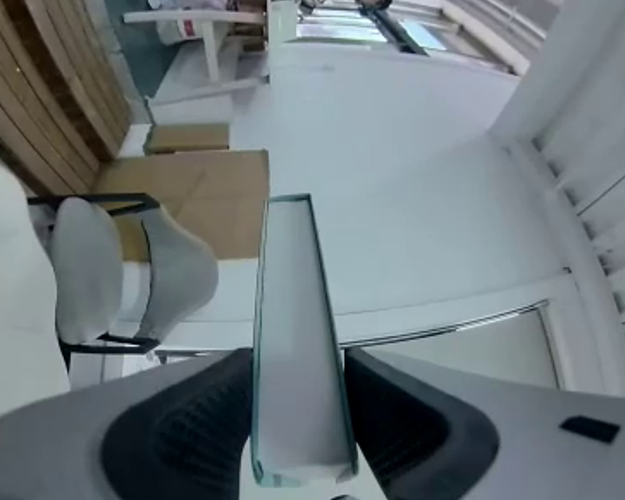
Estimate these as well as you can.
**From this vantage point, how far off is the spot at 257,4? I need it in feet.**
5 ft

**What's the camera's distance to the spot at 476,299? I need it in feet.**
4 ft

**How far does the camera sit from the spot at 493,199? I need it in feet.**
4 ft

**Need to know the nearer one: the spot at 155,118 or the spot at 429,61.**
The spot at 155,118

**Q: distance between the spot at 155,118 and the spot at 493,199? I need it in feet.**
7 ft

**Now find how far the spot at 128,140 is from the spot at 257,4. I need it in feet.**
5 ft

